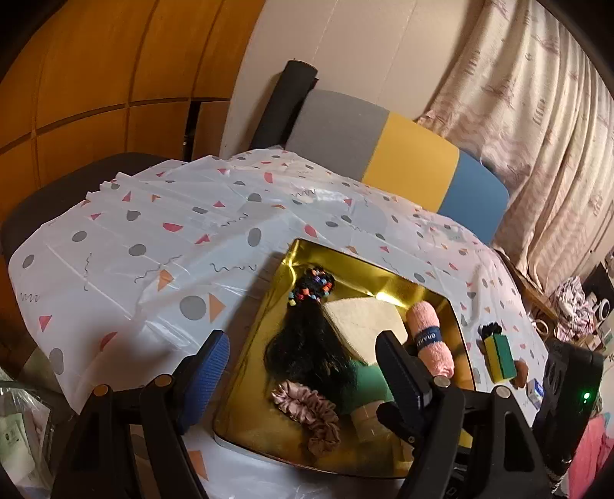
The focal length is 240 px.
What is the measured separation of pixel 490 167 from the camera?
852mm

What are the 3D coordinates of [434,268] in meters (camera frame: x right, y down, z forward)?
(0.338, 0.002, 0.533)

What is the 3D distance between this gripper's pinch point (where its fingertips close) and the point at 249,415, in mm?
121

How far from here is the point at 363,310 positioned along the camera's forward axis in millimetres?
295

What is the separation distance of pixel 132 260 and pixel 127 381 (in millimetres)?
180

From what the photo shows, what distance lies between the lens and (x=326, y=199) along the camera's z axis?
0.613 meters

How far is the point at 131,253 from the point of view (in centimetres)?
28.1

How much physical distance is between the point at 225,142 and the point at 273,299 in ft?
4.584

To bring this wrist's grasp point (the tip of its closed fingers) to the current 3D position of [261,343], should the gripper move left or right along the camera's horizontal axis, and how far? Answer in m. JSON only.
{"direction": "left", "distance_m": 0.044}

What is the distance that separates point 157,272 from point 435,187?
107.8 centimetres

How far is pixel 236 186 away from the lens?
0.511m

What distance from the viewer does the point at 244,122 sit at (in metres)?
1.206

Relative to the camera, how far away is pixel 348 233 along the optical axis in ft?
1.631

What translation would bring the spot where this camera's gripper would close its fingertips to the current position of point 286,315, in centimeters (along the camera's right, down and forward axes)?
(-1.8, 2.4, 15.7)

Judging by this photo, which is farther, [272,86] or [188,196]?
[272,86]

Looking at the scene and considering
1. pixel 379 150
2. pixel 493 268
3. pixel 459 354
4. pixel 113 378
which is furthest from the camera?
pixel 379 150

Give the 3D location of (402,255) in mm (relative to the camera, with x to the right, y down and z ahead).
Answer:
(240, -31, 524)

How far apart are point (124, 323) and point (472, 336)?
22.77 inches

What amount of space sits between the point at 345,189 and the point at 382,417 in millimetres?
650

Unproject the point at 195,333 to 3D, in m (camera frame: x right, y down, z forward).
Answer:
(-0.112, 0.069, 0.223)

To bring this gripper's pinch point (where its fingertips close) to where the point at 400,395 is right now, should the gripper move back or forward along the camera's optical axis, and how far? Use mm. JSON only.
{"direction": "back", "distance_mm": 51}

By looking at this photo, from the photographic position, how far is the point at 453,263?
62.7cm

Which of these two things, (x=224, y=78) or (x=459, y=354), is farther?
(x=224, y=78)

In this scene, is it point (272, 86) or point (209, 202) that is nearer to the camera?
point (209, 202)

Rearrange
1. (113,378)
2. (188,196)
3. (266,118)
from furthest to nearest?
(266,118) > (188,196) > (113,378)

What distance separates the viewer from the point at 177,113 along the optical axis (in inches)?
30.91

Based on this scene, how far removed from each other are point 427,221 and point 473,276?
0.338 meters
